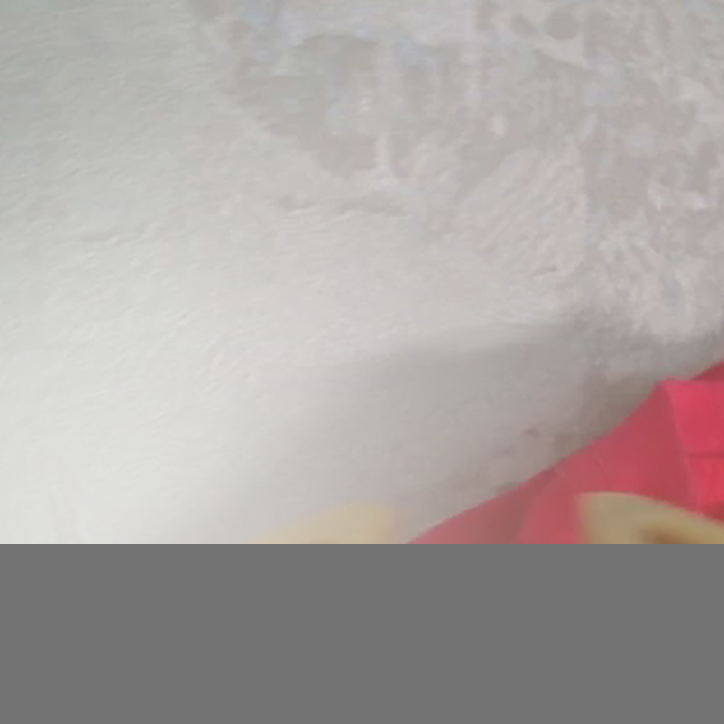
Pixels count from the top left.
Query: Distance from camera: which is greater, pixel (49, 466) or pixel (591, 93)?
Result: pixel (591, 93)
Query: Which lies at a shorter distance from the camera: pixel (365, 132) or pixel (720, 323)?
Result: pixel (365, 132)
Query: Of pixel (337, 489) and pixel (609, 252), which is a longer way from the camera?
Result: pixel (609, 252)
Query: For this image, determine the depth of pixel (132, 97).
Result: 14.6 centimetres
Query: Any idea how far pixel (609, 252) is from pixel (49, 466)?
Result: 11.3 centimetres
